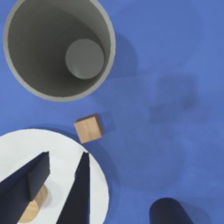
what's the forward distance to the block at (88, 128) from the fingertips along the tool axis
In the gripper's forward direction, the gap from the tips to the block at (88, 128) measures 93 mm.
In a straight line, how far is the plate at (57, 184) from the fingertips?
Measured from the fingertips, the plate at (57, 184) is 146 mm away.
